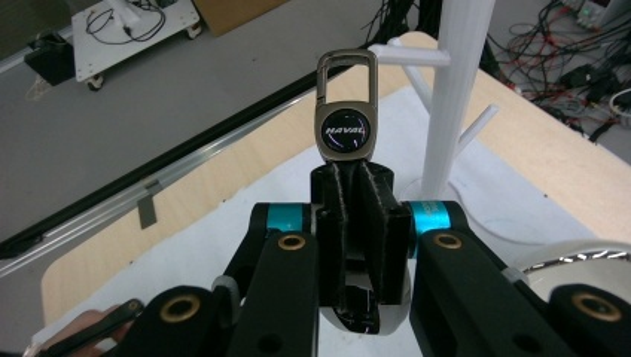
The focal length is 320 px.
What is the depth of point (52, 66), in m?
1.765
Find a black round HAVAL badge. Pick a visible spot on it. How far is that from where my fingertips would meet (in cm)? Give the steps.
Where the fingertips would meet: at (340, 197), depth ≈ 11.2 cm
Black round HAVAL badge: at (344, 125), depth ≈ 11.1 cm
Forward = object depth - fingertip depth = 11.1 - 11.2 = -0.1 cm
Right of the fingertips ≈ 0.1 cm
Down from the fingertips ≈ -2.4 cm
Straight-line distance = sqrt(forward^2 + right^2 + down^2) = sqrt((-0.1)^2 + 0.1^2 + (-2.4)^2) = 2.4 cm
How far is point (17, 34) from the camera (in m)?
1.968
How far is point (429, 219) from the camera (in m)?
0.084
